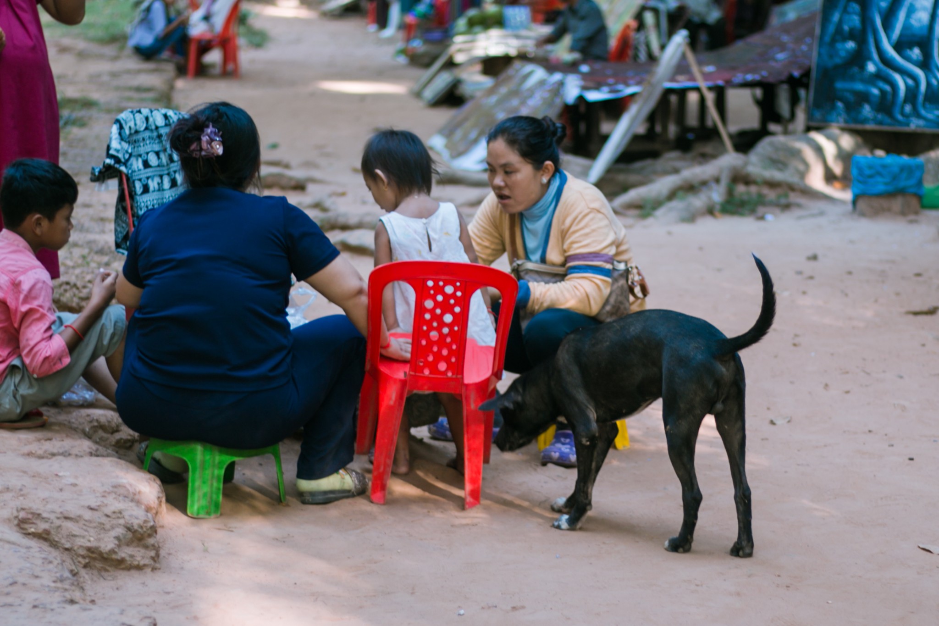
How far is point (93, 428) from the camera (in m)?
6.926
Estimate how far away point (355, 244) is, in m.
13.883
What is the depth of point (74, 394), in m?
7.344
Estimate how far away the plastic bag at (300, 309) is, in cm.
818.0
